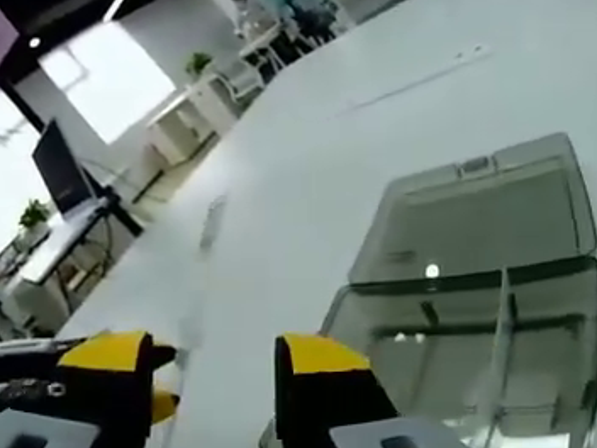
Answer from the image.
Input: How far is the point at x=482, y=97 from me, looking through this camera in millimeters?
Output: 355 millimeters
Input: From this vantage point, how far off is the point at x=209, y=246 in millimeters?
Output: 502 millimeters
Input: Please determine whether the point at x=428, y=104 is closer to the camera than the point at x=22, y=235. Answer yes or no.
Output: yes
